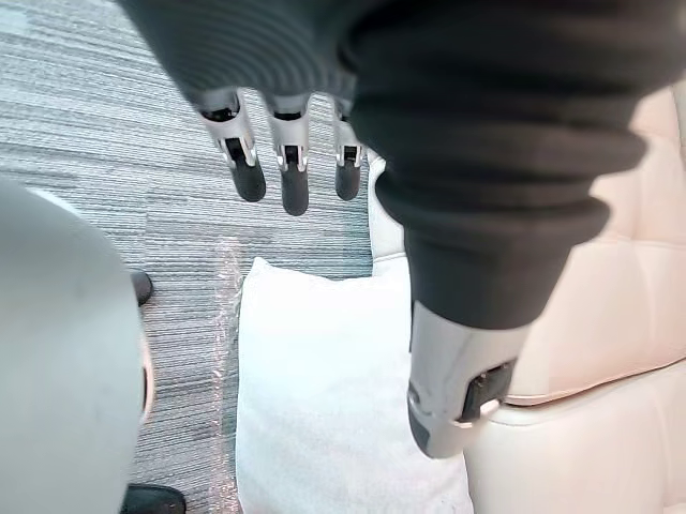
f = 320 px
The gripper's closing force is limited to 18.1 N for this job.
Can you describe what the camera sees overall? A robot hand with dark, ribbed covering and silver, dark-tipped fingers reaches in from the top of the view. Below it are a white pillow and cream padded seating, with a grey streaked carpet on the floor. A smooth, pale grey shape fills part of the left side.
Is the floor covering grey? Yes, it is grey.
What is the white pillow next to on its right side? The cream padded seat
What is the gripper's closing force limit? 18.1 N
Which is the closer of the two, point x=212, y=354 or the white cushion seen at x=321, y=387? The white cushion seen at x=321, y=387
